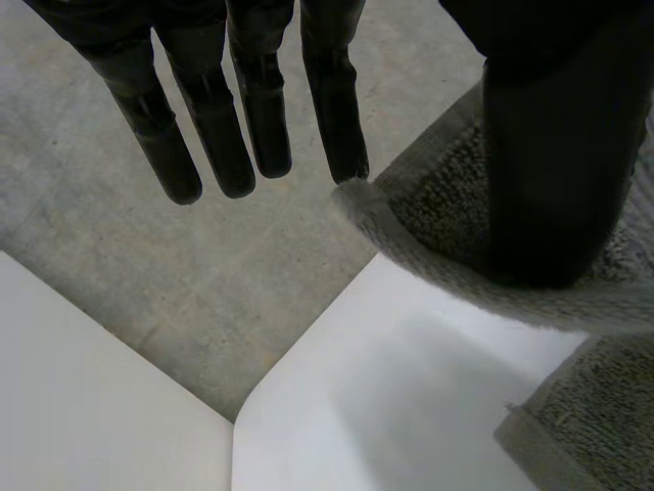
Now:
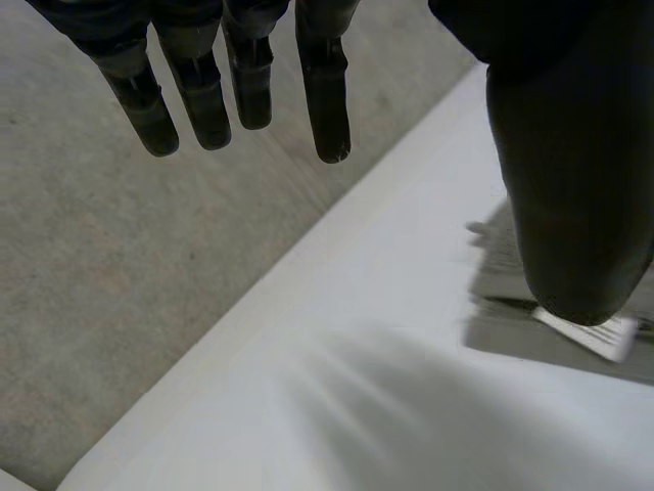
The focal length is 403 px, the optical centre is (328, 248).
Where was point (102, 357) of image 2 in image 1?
[273, 270]
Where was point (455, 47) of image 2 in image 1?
out of view
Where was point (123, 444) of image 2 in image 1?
[313, 364]
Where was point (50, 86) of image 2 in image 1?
out of view
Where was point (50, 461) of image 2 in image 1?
[227, 385]
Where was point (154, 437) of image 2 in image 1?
[362, 351]
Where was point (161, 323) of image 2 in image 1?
[335, 231]
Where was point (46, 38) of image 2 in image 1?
out of view
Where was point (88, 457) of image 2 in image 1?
[267, 382]
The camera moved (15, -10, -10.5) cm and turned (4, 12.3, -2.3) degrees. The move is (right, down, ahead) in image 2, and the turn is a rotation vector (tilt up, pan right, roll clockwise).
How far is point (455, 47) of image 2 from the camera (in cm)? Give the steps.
Same point in image 1: out of view, so can't triangulate
Estimated depth ≈ 77.2 cm
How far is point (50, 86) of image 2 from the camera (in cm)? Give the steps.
Same point in image 1: out of view, so can't triangulate
Estimated depth ≈ 51.5 cm
